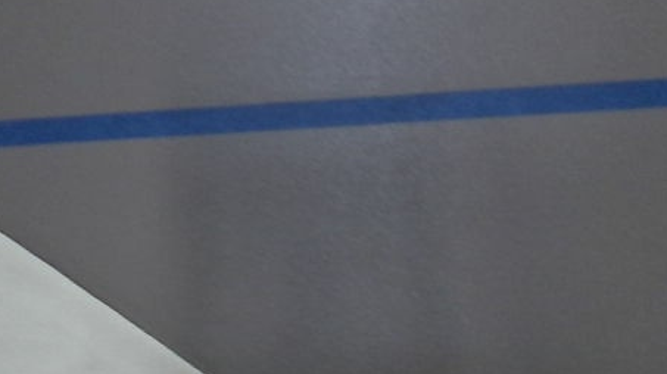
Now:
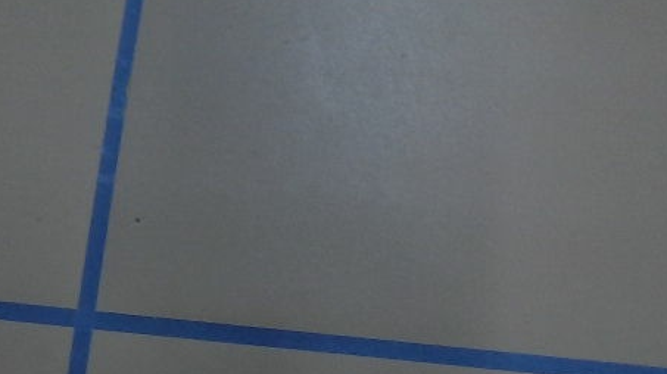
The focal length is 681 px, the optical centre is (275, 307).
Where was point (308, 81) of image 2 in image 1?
out of view
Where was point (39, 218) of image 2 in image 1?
out of view
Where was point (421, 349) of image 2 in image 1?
[307, 115]
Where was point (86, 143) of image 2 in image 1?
out of view
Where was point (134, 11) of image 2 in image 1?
out of view
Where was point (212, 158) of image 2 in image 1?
out of view
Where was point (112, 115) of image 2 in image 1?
out of view
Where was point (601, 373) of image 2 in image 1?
[602, 105]
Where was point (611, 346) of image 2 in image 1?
[611, 65]
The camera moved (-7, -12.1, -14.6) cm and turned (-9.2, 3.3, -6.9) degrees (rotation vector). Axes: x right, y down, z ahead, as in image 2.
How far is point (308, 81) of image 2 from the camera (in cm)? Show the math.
In image 1: out of view, so can't triangulate
Depth ≈ 38.0 cm
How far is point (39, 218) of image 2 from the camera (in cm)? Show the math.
In image 1: out of view, so can't triangulate
Depth ≈ 37.5 cm
